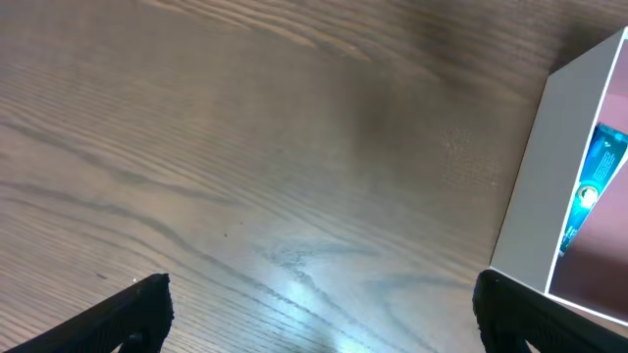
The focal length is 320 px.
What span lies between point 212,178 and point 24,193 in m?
0.232

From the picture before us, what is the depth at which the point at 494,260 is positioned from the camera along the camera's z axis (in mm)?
296

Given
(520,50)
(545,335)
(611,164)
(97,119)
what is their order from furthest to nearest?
(97,119), (520,50), (611,164), (545,335)

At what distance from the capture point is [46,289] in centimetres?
35.6

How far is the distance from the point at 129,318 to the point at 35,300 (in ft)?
1.317

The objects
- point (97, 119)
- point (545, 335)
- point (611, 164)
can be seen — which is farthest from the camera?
point (97, 119)

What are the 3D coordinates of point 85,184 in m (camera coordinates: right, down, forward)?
(-0.261, 0.009, 0.358)

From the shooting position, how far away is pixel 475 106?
0.308 meters

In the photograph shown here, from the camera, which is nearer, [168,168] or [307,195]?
[307,195]

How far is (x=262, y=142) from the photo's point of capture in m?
0.334

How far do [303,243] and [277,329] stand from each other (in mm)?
91

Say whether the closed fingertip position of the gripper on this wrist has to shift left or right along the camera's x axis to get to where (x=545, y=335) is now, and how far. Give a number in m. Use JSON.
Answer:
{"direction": "right", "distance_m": 0.047}

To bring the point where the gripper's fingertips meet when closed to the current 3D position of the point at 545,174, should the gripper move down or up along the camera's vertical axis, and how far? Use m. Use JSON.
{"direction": "up", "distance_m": 0.036}

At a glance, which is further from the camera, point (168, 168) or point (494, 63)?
point (168, 168)

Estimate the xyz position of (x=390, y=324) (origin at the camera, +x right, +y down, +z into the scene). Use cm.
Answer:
(7.2, 14.2, 30.7)

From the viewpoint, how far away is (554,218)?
21.7 centimetres

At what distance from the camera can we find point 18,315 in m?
0.359

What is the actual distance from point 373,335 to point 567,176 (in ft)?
0.703

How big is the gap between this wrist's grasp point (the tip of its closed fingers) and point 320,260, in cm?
22.9

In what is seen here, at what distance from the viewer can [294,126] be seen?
0.330 m

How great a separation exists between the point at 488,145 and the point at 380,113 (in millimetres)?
108

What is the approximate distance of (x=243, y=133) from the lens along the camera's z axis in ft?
1.106

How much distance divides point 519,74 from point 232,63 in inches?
11.45

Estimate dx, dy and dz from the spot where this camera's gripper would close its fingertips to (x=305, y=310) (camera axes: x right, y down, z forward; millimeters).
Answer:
(-9, 99, 223)

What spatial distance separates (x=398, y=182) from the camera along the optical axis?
0.314 m

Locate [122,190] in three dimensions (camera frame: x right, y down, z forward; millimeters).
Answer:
(-215, 15, 351)
